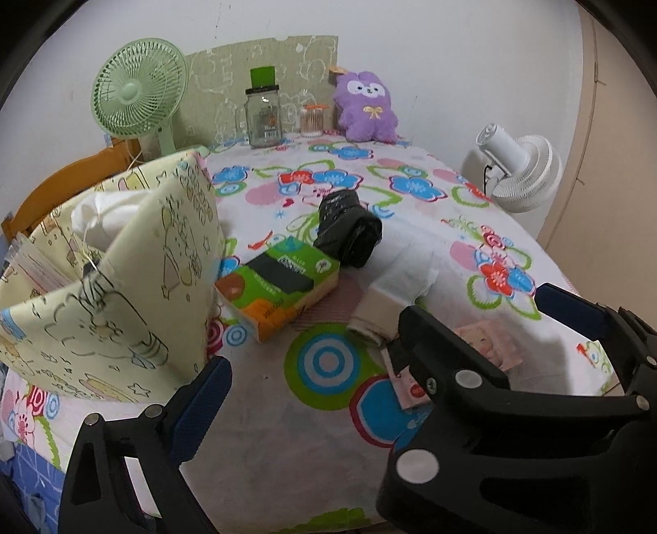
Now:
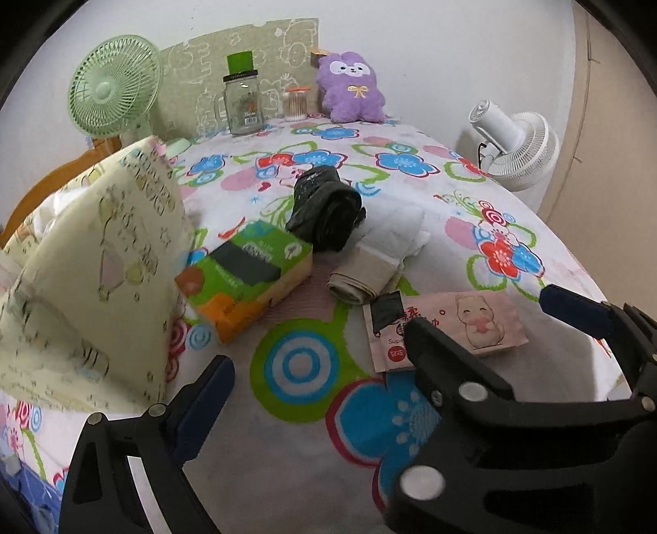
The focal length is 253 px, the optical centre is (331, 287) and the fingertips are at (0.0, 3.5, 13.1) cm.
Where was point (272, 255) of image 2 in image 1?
[305, 268]
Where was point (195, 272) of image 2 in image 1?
[236, 278]
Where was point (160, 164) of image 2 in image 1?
[202, 178]
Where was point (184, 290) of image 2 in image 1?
[226, 293]
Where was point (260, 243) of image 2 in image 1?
[293, 257]
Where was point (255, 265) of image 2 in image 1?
[290, 276]
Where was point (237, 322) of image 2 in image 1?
[276, 324]
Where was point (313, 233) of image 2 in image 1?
[339, 251]
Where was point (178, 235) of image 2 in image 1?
[214, 244]
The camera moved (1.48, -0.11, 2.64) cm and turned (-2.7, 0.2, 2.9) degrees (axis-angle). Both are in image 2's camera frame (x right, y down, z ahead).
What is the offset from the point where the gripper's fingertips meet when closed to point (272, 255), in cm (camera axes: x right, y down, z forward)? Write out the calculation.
Match in image 1: (305, 268)
Lens distortion: small
Without the rotation = (305, 268) rotated by (2.7, -0.2, -2.9) degrees = (303, 257)
Shift in x = 303 - 272 = 31 px
Pixels from centre = 303 - 331 = -28 px
Depth = (focal length · move right - pixels from centre · move ahead) / shift = (253 · 1.48 - (-28) · 2.64) / 31 = (374.44 - (-73.92)) / 31 = 448.36 / 31 = 14.5 cm
Right of the camera = (x - centre x) · depth / focal length = (272 - 331) · 14.5 / 253 = -3.4 cm
Down from the camera = (y - centre y) · depth / focal length = (255 - 287) · 14.5 / 253 = -1.8 cm
From the fingertips = (right, down, depth) - fingertips = (-3.4, -1.8, 14.5) - (0.0, 3.5, 13.1) = (-3.4, -5.3, 1.4) cm
Between the fingers? no
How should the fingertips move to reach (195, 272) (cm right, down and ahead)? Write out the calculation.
Match in image 1: (236, 278)
Lens distortion: too large to triangulate
Depth by eye ≈ 13.4 cm
Right of the camera ≈ -8.0 cm
Down from the camera ≈ -0.9 cm
From the fingertips = (right, down, depth) - fingertips = (-8.0, -0.9, 13.4) - (0.0, 3.5, 13.1) = (-8.0, -4.4, 0.3) cm
Between the fingers? no
